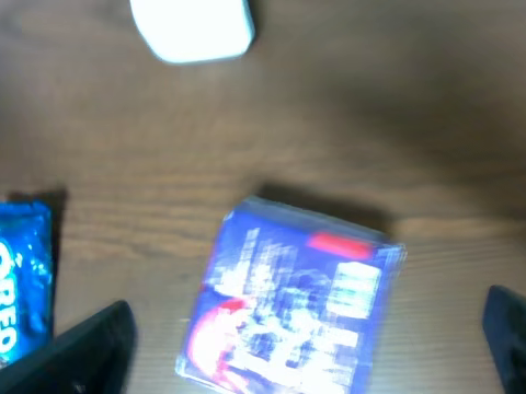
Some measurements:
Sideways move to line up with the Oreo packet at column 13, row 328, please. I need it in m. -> 0.23 left
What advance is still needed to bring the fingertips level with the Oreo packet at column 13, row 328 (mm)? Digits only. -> 136
